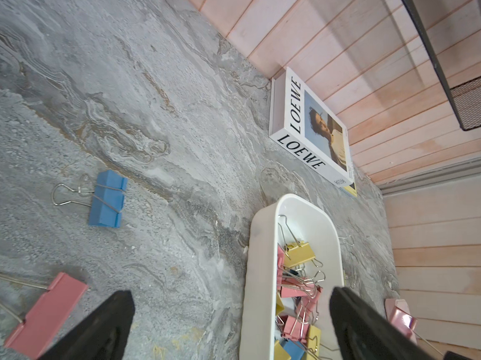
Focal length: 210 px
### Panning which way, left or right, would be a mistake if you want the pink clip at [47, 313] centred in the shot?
right

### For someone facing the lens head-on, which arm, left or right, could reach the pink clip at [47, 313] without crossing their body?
right

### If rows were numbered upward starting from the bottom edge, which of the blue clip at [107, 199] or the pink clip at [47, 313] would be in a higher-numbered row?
the blue clip

